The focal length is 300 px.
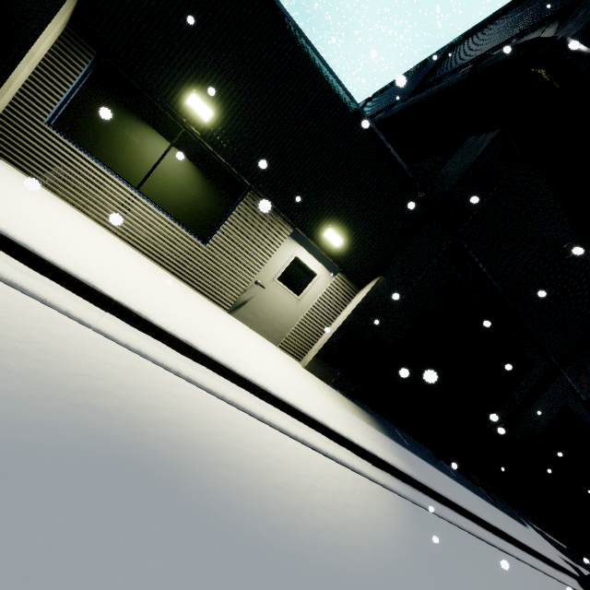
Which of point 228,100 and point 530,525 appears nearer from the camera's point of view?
point 228,100

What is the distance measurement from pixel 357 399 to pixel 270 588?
6840mm

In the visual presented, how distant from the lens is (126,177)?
211 inches

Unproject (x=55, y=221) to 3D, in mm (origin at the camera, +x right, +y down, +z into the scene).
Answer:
(-3317, -1016, 4090)

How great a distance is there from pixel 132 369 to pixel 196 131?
4.40 metres

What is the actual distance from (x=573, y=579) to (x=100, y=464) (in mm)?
14818

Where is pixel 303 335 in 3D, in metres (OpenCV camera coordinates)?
(0.21, 0.97, 7.12)

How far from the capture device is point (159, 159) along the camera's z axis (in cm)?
538

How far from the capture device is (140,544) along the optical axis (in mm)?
1717

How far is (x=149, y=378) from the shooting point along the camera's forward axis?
3.08m

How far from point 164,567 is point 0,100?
6.36 m

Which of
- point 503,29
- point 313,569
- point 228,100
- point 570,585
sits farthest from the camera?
point 503,29

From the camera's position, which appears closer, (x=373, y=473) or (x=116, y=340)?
(x=116, y=340)

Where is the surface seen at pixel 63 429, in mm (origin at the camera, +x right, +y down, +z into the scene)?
(-1553, 899, 1977)

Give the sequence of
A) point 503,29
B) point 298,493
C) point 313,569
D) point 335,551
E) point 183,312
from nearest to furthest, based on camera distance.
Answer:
1. point 313,569
2. point 335,551
3. point 298,493
4. point 183,312
5. point 503,29

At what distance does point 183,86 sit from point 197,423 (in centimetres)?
543

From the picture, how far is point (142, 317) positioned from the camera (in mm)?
3570

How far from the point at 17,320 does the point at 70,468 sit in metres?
1.48

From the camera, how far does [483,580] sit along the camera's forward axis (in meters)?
4.68

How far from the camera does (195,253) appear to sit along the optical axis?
5922mm

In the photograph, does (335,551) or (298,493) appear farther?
(298,493)

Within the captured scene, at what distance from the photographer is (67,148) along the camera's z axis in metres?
4.90

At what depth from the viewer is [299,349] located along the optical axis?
7195 mm
